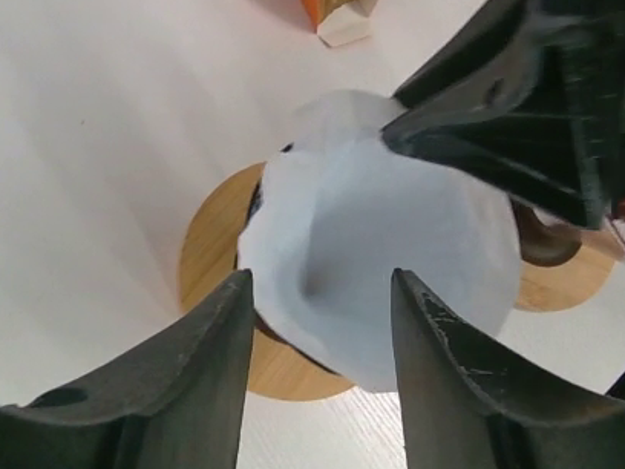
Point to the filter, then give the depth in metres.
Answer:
[377, 244], 0.255 metres

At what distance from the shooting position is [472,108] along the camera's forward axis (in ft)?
0.546

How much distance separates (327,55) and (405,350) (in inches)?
15.64

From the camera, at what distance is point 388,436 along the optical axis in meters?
0.441

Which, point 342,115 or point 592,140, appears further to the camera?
point 342,115

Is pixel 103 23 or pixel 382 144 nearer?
pixel 382 144

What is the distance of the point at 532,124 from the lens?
0.170 meters

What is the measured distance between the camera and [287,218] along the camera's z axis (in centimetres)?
22.7

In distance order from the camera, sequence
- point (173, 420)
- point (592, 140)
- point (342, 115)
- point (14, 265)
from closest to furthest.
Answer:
point (173, 420), point (592, 140), point (342, 115), point (14, 265)

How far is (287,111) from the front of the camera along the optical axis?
466 mm

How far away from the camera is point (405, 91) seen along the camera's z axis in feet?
0.708

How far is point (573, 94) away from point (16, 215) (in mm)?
363

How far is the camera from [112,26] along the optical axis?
17.13 inches

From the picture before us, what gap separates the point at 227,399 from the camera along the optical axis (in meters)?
0.115

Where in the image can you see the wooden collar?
(212, 281)

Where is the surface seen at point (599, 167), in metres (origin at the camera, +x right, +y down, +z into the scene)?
(0.075, -0.017, 0.153)

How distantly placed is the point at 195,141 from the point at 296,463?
23.8cm

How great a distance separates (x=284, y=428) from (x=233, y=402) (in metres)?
0.314

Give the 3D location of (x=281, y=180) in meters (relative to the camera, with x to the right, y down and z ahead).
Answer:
(-0.011, -0.019, 0.212)
